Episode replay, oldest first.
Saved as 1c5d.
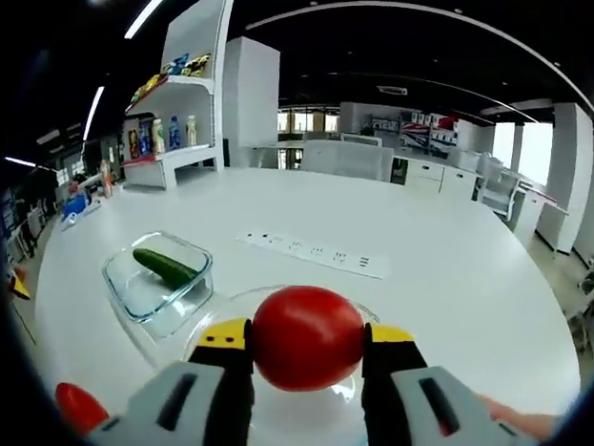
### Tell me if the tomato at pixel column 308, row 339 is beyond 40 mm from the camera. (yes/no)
Yes.

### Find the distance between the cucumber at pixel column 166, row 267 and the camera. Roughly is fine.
That's 249 mm.

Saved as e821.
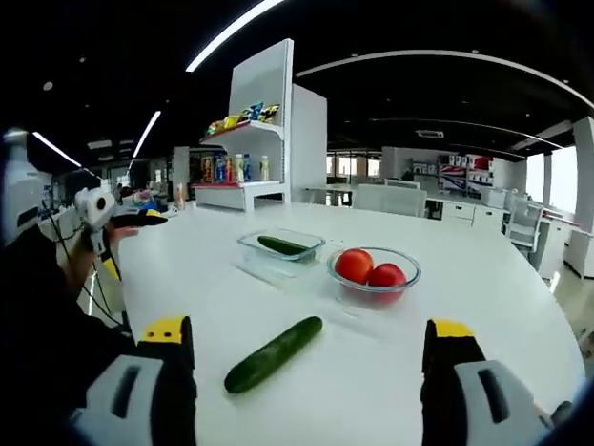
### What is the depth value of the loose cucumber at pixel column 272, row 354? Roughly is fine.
About 190 mm.

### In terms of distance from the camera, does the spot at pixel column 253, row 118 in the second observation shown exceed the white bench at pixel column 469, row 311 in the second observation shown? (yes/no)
Yes.

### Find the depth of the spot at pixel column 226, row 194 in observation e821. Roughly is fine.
Maybe 1220 mm.

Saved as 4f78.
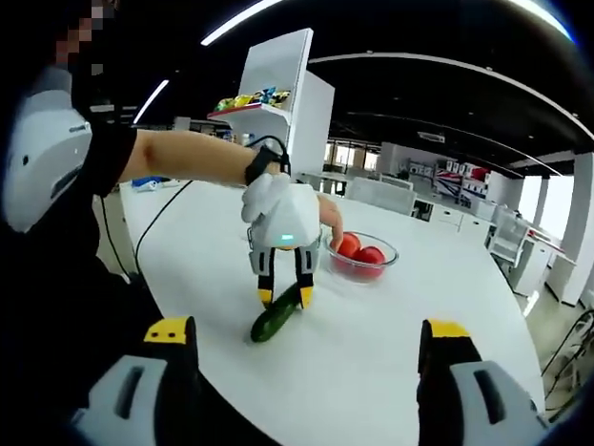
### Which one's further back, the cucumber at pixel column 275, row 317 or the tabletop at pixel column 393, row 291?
The tabletop sits farther back.

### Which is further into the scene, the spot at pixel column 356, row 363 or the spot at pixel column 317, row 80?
I think the spot at pixel column 317, row 80.

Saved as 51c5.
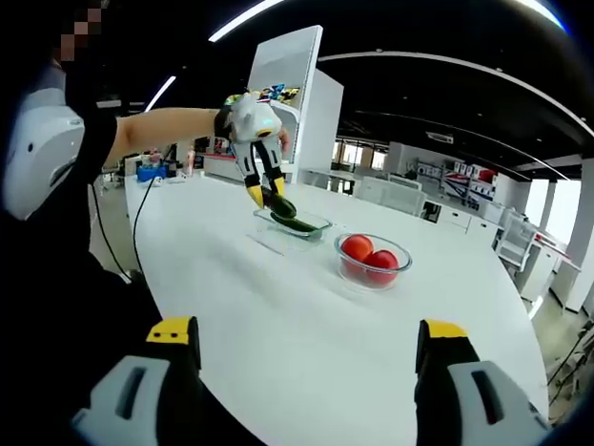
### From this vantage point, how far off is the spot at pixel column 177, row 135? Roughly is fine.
Somewhere near 321 mm.

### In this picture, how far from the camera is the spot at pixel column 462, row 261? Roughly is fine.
About 507 mm from the camera.

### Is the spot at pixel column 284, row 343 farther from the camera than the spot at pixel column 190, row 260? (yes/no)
No.

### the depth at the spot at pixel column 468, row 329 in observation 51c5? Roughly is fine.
About 231 mm from the camera.

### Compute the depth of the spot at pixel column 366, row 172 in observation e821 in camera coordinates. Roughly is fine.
Roughly 6119 mm from the viewpoint.

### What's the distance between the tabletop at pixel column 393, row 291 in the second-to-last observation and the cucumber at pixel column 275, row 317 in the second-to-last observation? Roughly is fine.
255 mm

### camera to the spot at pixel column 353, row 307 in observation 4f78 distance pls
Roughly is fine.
317 mm or so.

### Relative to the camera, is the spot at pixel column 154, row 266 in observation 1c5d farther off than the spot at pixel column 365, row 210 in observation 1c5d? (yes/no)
No.

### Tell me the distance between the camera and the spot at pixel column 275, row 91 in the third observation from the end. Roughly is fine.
Roughly 1247 mm from the viewpoint.

